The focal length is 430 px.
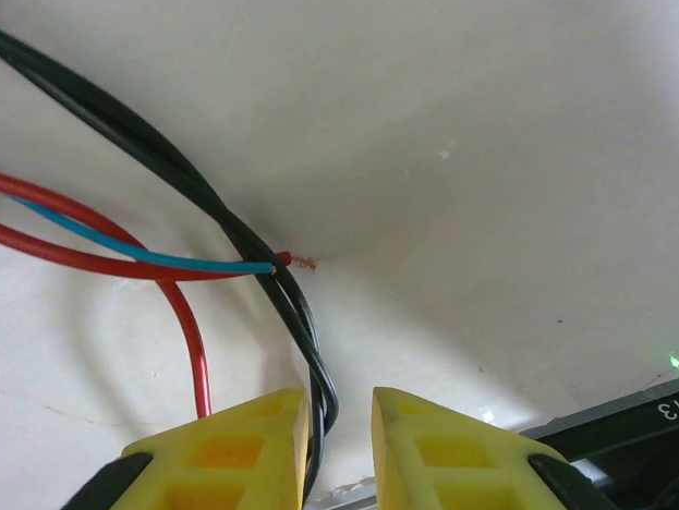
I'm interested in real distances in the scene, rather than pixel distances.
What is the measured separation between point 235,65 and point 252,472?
6.6 centimetres

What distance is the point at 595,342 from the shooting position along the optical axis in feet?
0.392

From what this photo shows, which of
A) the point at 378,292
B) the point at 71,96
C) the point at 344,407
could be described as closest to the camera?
the point at 71,96

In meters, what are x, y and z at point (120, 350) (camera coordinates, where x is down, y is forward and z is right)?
(0.024, 0.104, -0.054)

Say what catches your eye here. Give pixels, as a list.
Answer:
- black twisted strand (153,159)

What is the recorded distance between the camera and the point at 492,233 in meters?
0.098

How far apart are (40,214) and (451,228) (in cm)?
8.4

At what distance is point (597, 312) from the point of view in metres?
0.113

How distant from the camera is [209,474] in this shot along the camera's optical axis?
0.060 m

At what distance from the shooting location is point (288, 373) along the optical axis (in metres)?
0.114

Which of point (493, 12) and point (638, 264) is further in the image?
point (638, 264)

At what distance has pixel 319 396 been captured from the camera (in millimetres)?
116

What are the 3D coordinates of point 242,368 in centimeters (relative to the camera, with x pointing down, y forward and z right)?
(3.0, 11.2, -2.5)

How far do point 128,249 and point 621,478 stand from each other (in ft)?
0.597

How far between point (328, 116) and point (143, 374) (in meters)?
0.080

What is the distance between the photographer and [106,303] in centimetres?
9.7

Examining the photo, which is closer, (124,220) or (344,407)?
(124,220)

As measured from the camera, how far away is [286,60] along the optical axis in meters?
0.075
